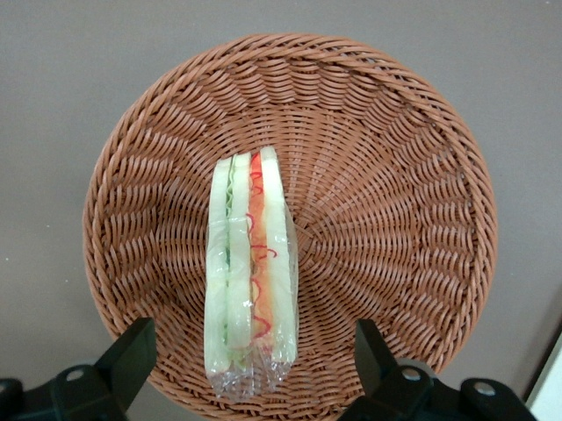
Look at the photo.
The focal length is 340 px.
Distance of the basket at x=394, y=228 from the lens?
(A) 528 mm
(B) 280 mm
B
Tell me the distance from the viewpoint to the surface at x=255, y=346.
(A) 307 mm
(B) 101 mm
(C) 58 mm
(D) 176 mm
D
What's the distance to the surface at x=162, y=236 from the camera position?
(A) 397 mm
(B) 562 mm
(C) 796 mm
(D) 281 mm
D
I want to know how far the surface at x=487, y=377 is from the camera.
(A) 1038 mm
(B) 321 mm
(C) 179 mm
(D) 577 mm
B
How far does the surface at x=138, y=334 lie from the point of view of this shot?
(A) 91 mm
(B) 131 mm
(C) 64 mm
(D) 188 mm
B
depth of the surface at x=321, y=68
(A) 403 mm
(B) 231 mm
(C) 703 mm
B
